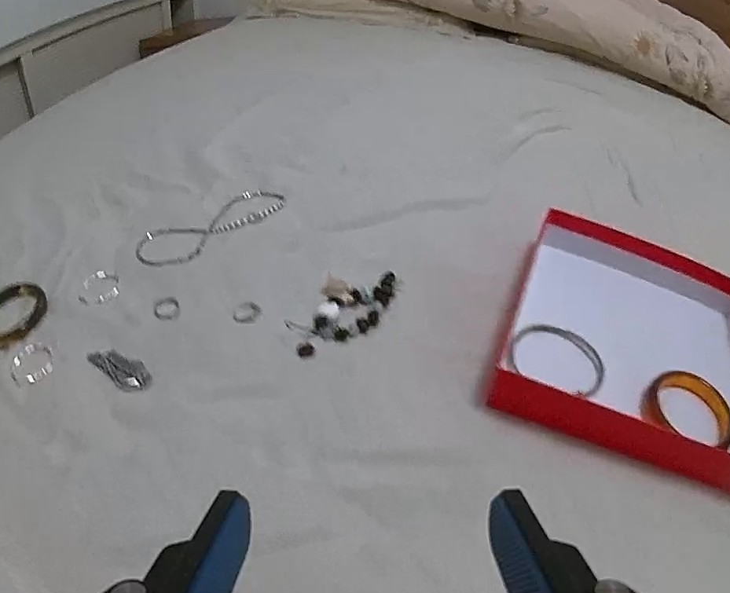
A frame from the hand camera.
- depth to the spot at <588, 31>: 106.6 cm
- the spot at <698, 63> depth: 97.0 cm
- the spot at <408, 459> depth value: 26.1 cm
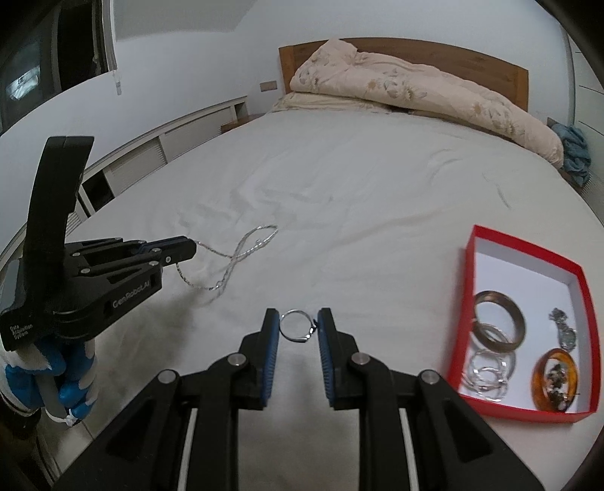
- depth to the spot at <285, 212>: 34.8 cm
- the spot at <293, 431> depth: 13.6 cm
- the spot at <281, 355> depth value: 18.5 cm
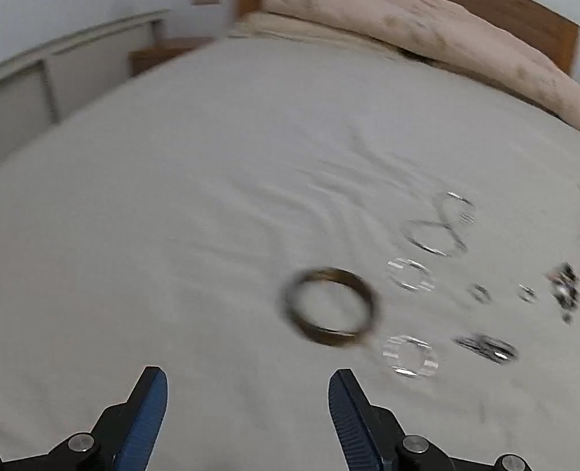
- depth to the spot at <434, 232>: 35.5 cm
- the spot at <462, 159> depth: 52.0 cm
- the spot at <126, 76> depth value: 157.1 cm
